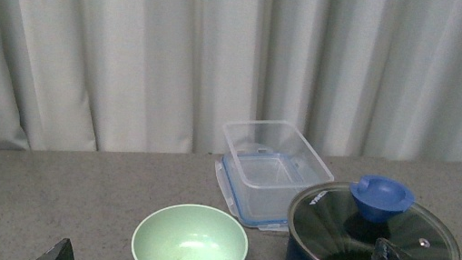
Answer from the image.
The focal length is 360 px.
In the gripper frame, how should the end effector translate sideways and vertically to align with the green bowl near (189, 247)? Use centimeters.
You'd move 0.5 centimeters left and 26.5 centimeters down.
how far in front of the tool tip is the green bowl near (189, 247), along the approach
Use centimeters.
Around 28.6 centimeters to go.
